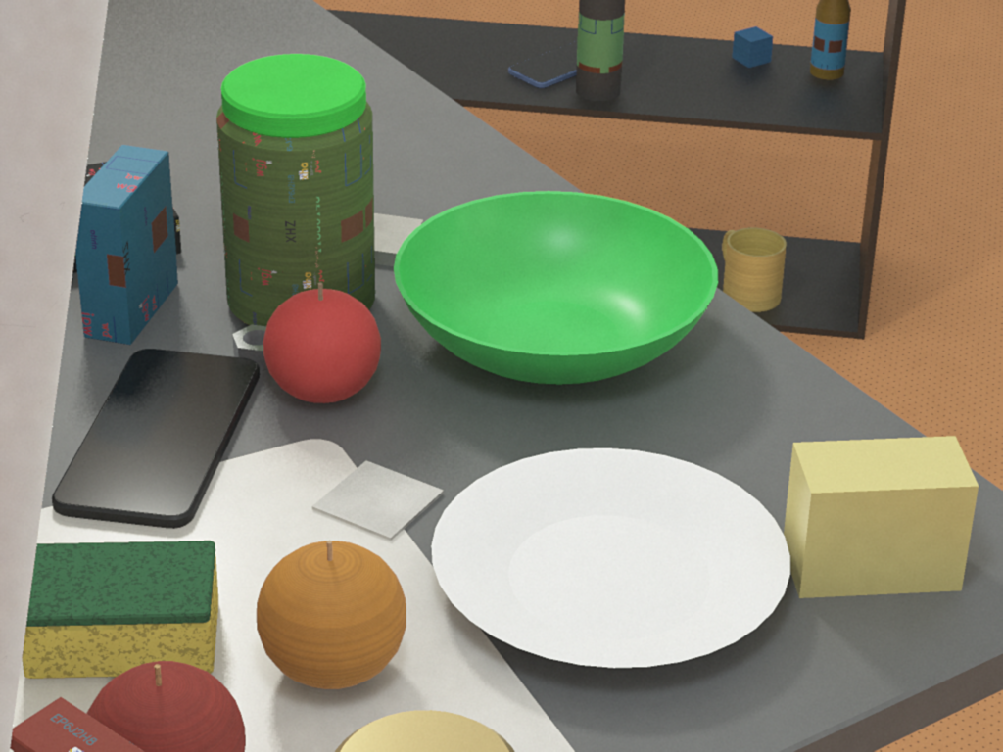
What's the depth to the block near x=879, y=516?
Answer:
110.6 centimeters
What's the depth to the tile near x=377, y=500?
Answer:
118.8 centimeters
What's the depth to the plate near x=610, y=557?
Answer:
114.7 centimeters
